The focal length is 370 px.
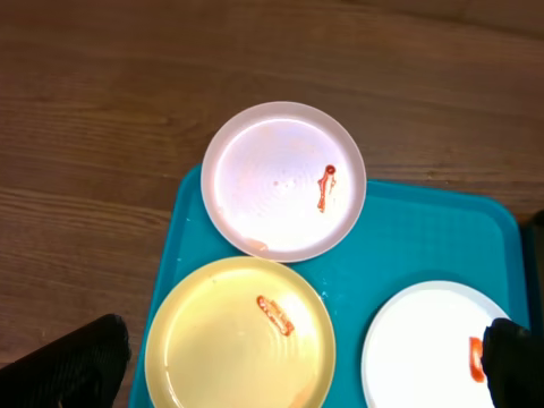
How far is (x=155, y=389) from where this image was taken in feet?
1.187

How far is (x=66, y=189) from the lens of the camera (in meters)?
0.439

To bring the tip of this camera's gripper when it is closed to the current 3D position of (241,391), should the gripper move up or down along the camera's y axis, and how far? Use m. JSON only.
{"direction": "down", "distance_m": 0.154}

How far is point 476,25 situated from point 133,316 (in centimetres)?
63.6

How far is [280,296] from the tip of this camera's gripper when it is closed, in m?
0.312

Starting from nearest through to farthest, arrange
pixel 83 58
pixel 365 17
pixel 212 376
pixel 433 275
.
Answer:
1. pixel 212 376
2. pixel 433 275
3. pixel 83 58
4. pixel 365 17

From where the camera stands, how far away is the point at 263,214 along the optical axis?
428 millimetres

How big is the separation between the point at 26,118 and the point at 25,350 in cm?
26.6

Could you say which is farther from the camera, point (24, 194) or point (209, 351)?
point (24, 194)

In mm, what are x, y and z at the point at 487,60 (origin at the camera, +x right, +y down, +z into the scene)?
(330, -219, 530)

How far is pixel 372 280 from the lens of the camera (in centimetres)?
41.3

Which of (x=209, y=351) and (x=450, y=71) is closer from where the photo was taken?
(x=209, y=351)

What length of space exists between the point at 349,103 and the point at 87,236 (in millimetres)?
359

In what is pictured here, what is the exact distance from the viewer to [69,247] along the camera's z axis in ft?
1.370

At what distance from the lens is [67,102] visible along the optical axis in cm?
47.6

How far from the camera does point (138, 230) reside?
426mm

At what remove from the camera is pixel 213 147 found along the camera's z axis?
16.50 inches

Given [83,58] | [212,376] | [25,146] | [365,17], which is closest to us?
[212,376]

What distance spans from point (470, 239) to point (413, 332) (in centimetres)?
13.9

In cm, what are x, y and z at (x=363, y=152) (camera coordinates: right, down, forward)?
(11.9, -6.7, 47.0)

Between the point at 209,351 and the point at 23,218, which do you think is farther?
the point at 23,218

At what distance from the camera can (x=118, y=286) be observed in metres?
0.406

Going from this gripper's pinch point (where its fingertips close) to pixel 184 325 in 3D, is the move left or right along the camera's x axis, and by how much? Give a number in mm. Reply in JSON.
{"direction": "left", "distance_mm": 98}

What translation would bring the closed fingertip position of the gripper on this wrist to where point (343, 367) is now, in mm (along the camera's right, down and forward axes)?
(68, 139, 286)

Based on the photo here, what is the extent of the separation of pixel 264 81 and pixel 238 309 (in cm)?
29.9

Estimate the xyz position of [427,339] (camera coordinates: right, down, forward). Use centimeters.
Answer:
(17.2, 14.9, 38.9)

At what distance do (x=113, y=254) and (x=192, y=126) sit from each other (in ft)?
0.582
